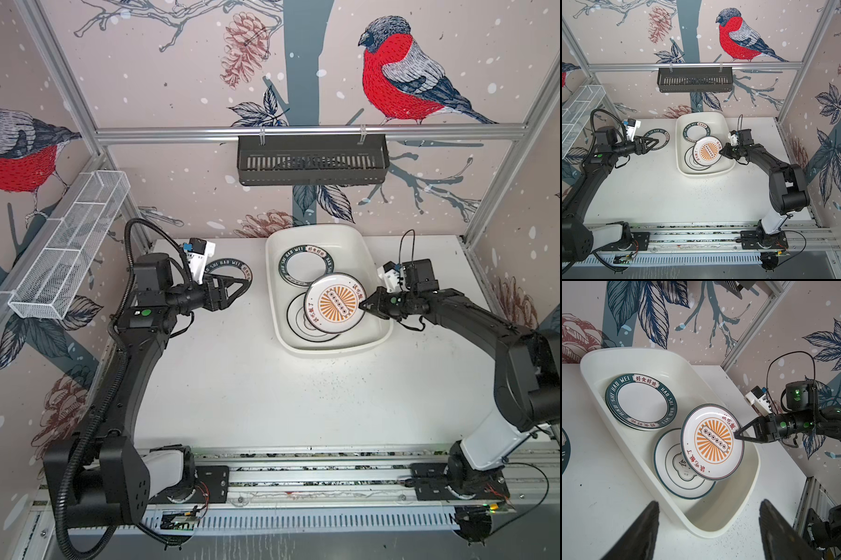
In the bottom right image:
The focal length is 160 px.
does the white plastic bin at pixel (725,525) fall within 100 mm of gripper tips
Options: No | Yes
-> No
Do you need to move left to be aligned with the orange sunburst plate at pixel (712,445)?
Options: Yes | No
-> No
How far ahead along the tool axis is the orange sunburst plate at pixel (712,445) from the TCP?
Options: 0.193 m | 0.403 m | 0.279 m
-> 0.279 m
